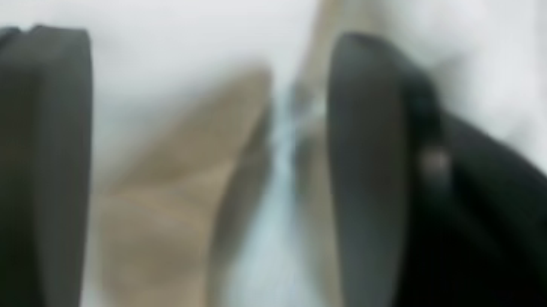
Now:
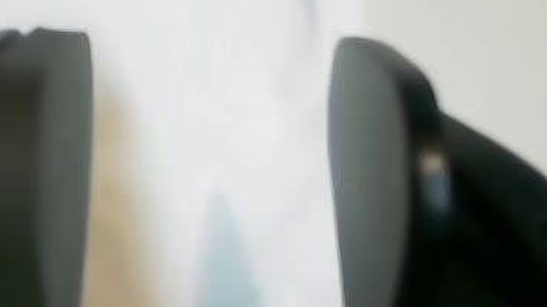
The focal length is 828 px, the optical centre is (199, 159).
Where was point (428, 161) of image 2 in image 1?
on the gripper
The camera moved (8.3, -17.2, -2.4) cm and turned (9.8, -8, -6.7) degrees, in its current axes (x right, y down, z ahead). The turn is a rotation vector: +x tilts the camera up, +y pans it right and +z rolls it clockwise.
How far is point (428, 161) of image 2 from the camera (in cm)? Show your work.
Same point in image 1: it moves with the camera, so can't triangulate
Depth ≈ 8.7 cm
